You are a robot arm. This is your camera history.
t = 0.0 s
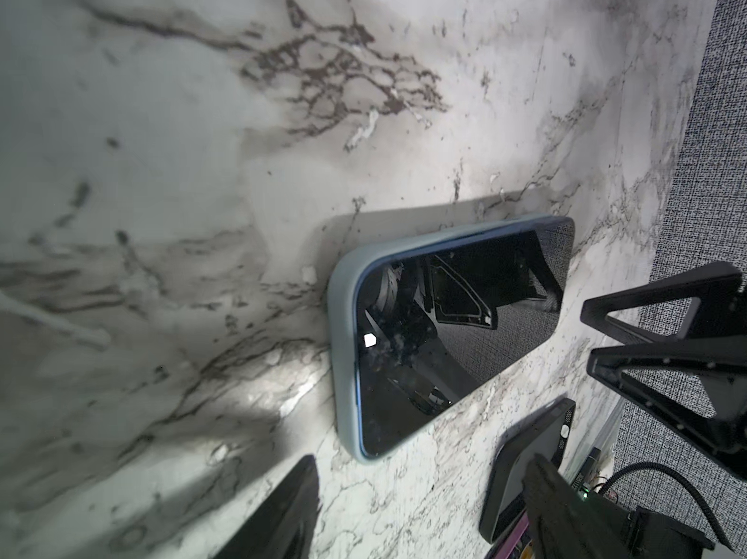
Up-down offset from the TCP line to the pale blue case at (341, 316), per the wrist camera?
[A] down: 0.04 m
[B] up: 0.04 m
B
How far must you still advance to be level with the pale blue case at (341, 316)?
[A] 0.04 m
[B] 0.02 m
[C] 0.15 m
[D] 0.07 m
B
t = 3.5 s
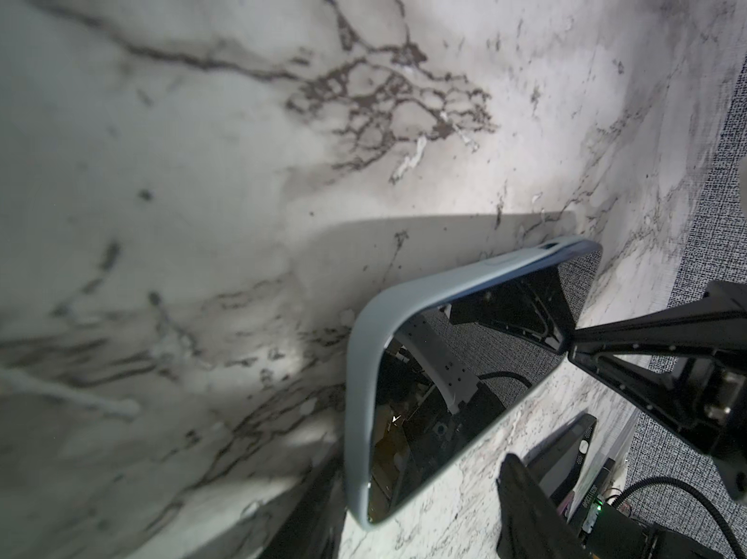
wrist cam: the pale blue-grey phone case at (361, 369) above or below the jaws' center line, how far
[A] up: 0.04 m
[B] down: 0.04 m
A
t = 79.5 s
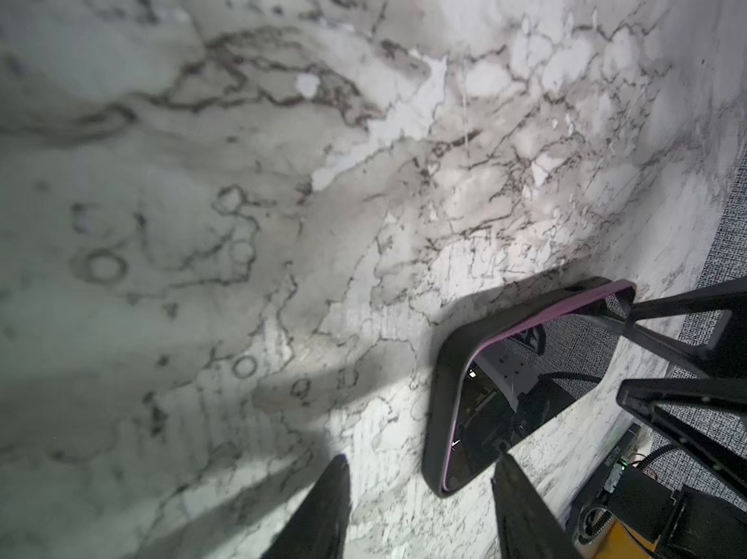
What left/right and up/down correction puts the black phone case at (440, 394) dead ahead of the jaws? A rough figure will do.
Right: 0.01 m and up: 0.00 m
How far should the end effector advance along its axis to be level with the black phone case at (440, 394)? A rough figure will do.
0.03 m
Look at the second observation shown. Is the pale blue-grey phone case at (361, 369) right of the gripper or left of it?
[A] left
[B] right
A
